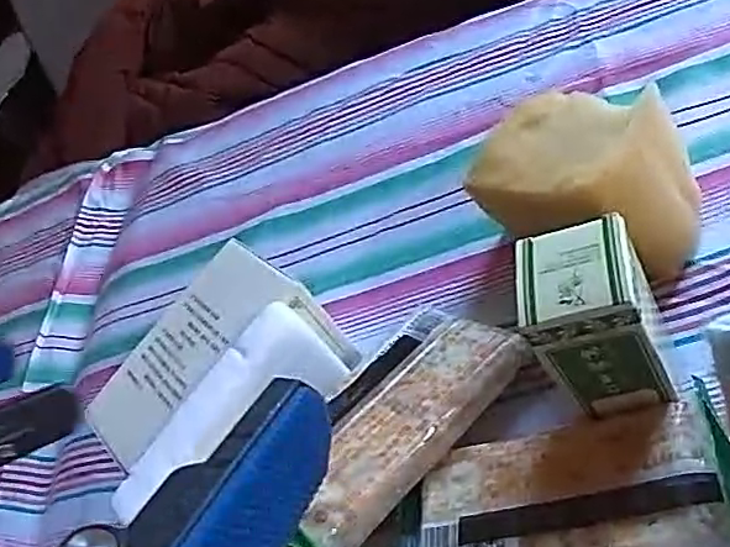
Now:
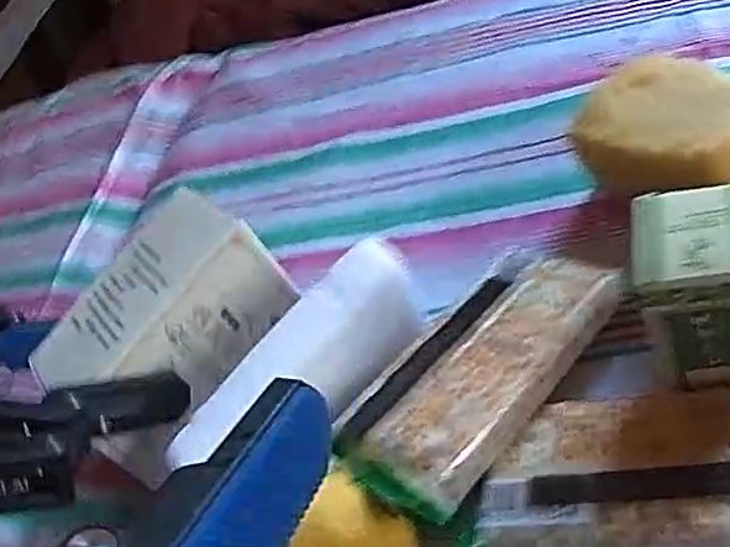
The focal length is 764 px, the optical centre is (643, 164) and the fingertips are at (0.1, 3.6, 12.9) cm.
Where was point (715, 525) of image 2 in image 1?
[636, 546]
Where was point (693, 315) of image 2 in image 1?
[580, 349]
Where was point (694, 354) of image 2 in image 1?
[594, 386]
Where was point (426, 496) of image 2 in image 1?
out of view
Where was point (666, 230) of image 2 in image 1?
[541, 271]
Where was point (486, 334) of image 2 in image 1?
[388, 395]
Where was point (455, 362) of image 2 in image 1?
[355, 422]
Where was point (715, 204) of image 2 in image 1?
[587, 240]
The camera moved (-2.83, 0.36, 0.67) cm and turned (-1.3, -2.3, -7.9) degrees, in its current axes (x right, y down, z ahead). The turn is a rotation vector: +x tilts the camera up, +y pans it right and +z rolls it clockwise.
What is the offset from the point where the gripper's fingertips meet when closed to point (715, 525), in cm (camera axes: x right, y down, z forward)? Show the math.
In image 1: (636, 546)
Lens distortion: too large to triangulate
Depth: about 18.7 cm
Right of the camera: about 1.9 cm
Down from the camera: about 9.6 cm
From the fingertips = (right, down, depth) - fingertips = (1.9, 9.6, 18.7) - (0.1, 3.6, 12.9) = (1.8, 6.0, 5.8) cm
Between the fingers? no
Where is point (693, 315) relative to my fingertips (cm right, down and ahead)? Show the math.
In image 1: (580, 349)
Lens distortion: small
With the camera's turn undone = (580, 349) rotated by (1.3, 2.3, 7.9) degrees = (588, 322)
Shift in x = 588 - 693 = -105 px
Pixels from centre = 588 - 643 = -55 px
Depth = (focal length * move right - pixels from centre * move ahead) / shift = (764 * (-2.83) - (-55) * 0.67) / (-105) = (-2162.12 - (-36.85)) / (-105) = -2125.27 / (-105) = 20.2 cm
Right of the camera = (x - centre x) * depth / focal length = (693 - 643) * 20.2 / 764 = 1.3 cm
Down from the camera = (y - centre y) * depth / focal length = (315 - 164) * 20.2 / 764 = 4.0 cm
From the fingertips = (right, down, depth) - fingertips = (1.3, 4.0, 20.2) - (0.1, 3.6, 12.9) = (1.2, 0.4, 7.3) cm
Between the fingers? no
